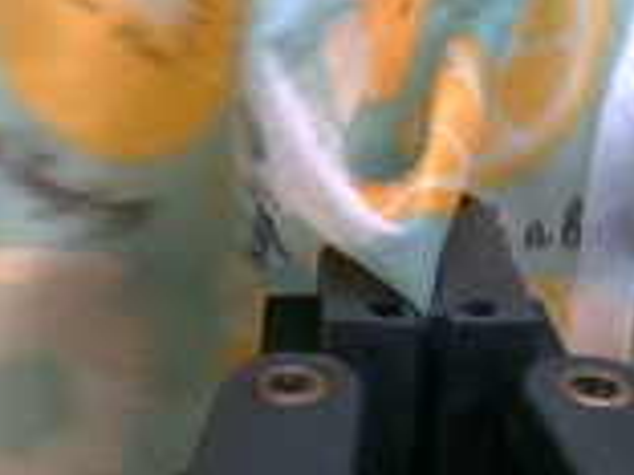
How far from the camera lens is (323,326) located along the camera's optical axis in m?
0.086

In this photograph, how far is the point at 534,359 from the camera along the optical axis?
0.084 meters

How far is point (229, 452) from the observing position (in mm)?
67

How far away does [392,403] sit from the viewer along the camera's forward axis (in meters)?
0.086

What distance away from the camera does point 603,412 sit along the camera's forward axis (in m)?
0.072

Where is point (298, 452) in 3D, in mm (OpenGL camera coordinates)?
(-1, -17, -67)

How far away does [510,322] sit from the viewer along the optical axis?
0.084m

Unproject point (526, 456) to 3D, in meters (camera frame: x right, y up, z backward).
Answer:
(0.018, -0.018, -0.073)

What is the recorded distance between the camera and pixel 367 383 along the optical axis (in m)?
0.086

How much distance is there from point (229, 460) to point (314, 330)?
29 millimetres

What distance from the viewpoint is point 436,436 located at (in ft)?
0.285

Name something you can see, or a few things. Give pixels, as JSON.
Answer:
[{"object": "cloth", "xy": [83, 71]}]
